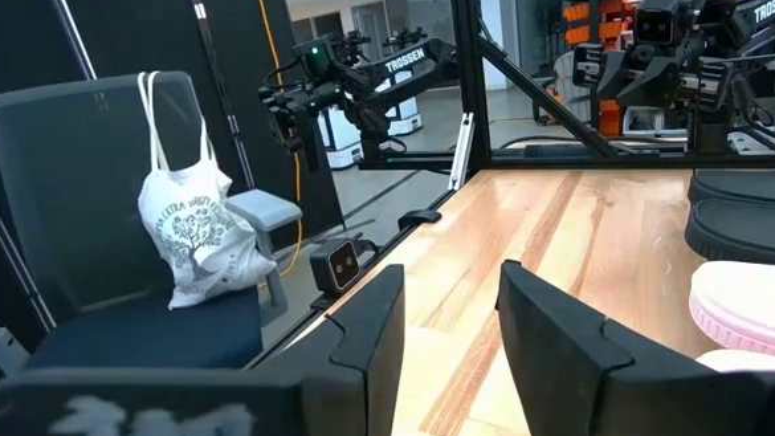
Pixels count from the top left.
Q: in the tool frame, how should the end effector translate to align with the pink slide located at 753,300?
right: 19.1 cm and down: 8.2 cm

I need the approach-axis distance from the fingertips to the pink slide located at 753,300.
11.7 cm

